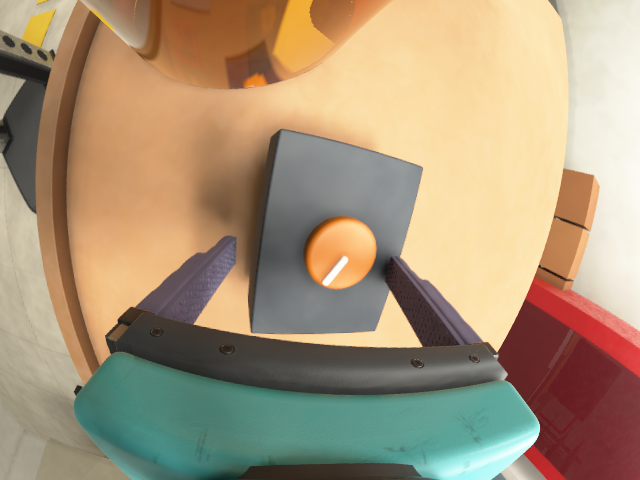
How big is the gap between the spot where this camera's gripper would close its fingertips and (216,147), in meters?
0.144

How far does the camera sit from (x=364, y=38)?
8.70 inches

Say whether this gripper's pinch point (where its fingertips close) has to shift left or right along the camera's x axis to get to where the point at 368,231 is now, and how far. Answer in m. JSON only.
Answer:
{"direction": "right", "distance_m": 0.041}

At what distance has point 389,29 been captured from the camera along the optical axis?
223 mm

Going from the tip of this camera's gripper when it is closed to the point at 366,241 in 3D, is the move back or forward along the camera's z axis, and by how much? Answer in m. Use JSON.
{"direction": "back", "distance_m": 0.023}

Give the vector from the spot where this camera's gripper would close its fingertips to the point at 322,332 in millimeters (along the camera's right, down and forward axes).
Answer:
(8, 65, 7)

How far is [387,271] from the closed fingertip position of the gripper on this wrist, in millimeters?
65

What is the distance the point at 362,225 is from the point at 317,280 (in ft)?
0.169

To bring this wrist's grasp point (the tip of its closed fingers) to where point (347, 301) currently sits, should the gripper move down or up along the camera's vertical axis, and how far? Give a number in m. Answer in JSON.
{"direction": "down", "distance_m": 0.036}

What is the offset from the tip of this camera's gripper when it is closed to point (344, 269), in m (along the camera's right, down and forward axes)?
(0.024, 0.005, -0.021)

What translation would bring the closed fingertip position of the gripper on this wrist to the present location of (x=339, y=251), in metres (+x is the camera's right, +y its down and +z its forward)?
(0.020, -0.008, -0.027)

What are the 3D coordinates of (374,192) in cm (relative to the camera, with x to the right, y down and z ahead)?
(4.1, -3.6, 18.6)

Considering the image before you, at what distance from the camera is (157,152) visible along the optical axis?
0.205 meters

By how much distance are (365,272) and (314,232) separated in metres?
0.052

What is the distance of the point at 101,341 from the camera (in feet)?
0.784

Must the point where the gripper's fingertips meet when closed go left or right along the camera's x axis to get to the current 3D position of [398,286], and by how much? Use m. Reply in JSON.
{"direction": "right", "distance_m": 0.064}

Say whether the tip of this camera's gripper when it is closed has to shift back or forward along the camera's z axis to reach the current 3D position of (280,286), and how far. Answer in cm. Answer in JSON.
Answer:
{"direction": "back", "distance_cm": 1.9}

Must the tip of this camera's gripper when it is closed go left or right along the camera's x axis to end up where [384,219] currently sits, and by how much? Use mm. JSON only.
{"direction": "right", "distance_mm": 57}

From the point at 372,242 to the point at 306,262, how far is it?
51 mm

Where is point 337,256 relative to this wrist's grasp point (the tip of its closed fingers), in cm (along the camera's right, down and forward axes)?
(1.8, -0.5, -2.6)
